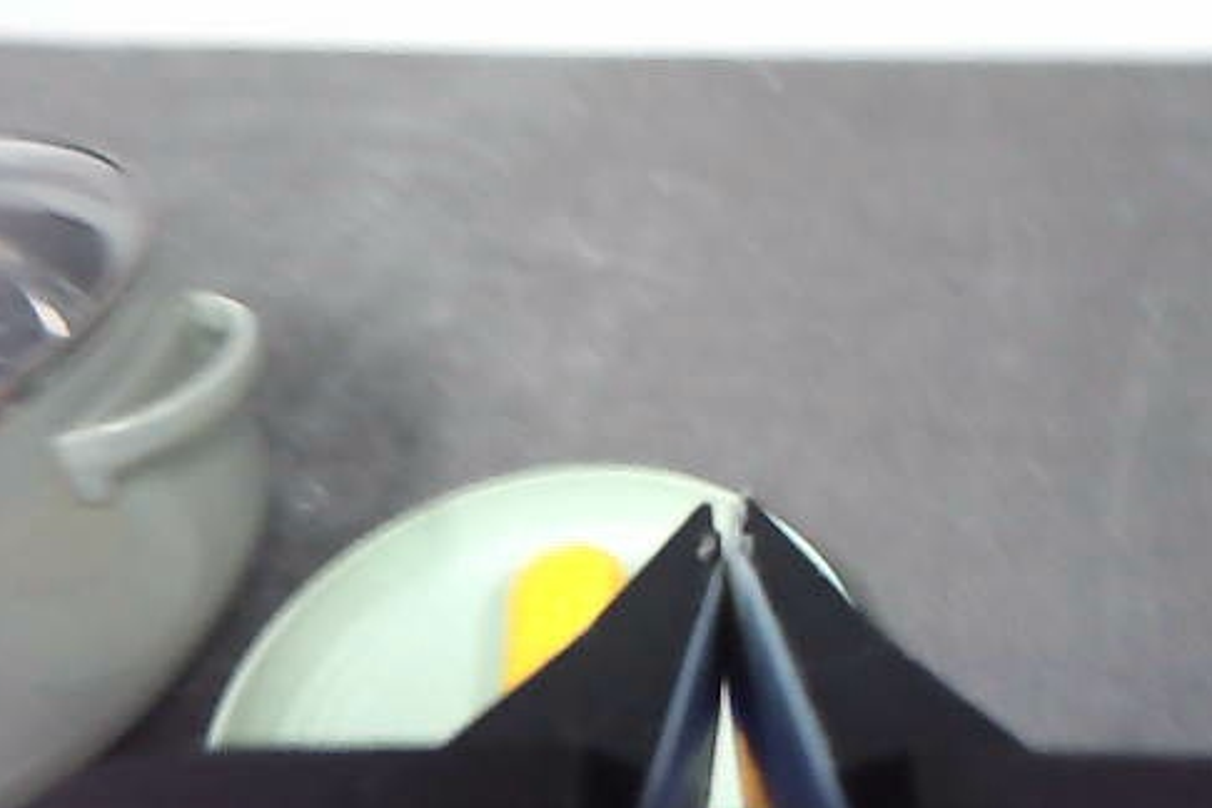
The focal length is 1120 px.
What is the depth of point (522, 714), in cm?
8.3
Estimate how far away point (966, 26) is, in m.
0.78
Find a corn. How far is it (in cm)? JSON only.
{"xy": [567, 604], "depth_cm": 35.2}
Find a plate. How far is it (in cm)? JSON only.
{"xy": [362, 639], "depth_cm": 38.7}
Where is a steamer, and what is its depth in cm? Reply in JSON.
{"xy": [38, 542], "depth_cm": 30.8}
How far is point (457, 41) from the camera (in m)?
0.86
